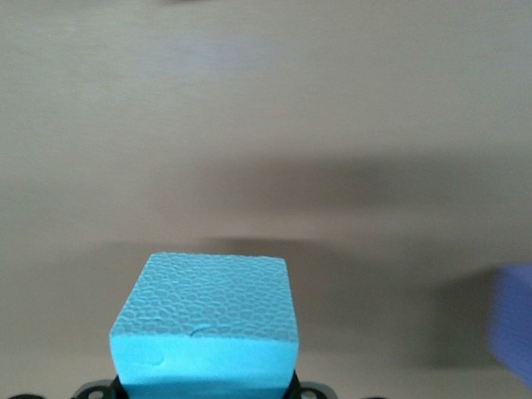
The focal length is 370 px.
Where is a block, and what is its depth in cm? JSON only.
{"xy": [203, 334], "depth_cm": 11.3}
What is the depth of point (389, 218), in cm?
21.2
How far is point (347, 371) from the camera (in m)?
0.244
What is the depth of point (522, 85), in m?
0.187
